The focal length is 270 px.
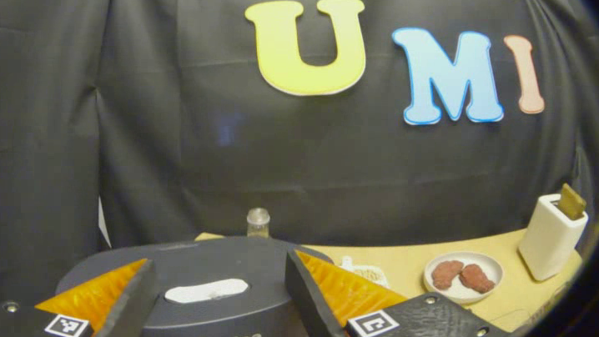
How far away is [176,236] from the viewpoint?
72.2cm

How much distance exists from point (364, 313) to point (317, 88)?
2.190 feet

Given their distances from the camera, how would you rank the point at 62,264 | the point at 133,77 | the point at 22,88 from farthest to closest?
1. the point at 133,77
2. the point at 62,264
3. the point at 22,88

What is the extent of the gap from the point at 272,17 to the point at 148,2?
474 mm

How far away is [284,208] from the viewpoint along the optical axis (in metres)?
0.742

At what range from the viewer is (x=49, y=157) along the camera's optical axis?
0.470 metres

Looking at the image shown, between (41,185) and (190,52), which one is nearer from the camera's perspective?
(41,185)

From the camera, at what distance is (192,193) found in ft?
2.385

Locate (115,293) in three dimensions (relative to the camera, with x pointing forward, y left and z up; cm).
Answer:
(9.3, 8.1, -7.4)

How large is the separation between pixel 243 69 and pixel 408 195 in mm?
630

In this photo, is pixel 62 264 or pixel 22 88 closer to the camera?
pixel 22 88

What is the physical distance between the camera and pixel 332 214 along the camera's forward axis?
75.1 cm

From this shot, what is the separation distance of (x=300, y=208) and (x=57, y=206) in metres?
0.677

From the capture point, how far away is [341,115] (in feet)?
2.318

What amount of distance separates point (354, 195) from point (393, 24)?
578 millimetres

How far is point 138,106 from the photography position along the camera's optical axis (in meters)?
0.656

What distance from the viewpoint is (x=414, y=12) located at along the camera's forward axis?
65.4 cm

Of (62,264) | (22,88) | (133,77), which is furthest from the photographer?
(133,77)

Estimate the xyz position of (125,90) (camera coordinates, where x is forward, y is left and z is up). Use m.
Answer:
(0.646, 0.517, 0.266)

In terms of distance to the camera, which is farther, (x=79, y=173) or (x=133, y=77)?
(x=133, y=77)

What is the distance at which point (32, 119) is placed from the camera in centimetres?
41.6

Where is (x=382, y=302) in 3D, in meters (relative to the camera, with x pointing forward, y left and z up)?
(0.102, -0.042, -0.068)

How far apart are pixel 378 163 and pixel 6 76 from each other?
106.1 cm
